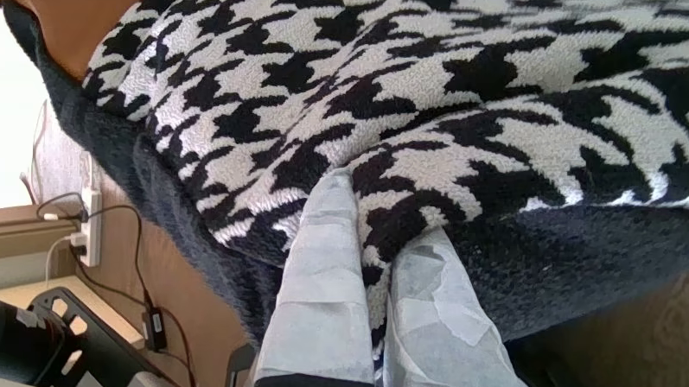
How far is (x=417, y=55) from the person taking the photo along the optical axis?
123 mm

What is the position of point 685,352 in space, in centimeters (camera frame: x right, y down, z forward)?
(37.0, 17.3, 61.4)

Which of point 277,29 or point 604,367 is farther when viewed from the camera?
point 604,367

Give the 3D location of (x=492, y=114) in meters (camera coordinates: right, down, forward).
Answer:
(0.028, -0.015, 0.108)

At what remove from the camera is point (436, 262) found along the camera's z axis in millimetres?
96

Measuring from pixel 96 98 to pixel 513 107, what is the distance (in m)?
0.173

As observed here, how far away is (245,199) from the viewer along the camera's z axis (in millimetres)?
129

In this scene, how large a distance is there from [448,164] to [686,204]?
0.201ft

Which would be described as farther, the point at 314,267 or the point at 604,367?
the point at 604,367

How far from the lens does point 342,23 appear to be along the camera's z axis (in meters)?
0.157

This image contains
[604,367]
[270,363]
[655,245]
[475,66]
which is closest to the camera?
[270,363]

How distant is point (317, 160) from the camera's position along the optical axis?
0.116 m

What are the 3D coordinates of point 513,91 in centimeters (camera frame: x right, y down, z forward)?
(3.4, -2.1, 11.7)

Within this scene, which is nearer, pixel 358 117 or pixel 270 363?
pixel 270 363

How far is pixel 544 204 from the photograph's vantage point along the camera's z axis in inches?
4.10

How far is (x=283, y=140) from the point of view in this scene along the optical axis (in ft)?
0.438

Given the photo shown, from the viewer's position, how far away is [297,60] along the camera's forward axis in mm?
155

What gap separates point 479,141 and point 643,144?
0.032 m

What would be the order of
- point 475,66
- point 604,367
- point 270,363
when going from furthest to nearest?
point 604,367 → point 475,66 → point 270,363

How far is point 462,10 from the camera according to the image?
0.473 feet

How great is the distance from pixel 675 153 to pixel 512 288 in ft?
0.150

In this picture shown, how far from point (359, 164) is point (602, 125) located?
46mm

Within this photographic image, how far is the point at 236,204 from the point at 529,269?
7.1 centimetres
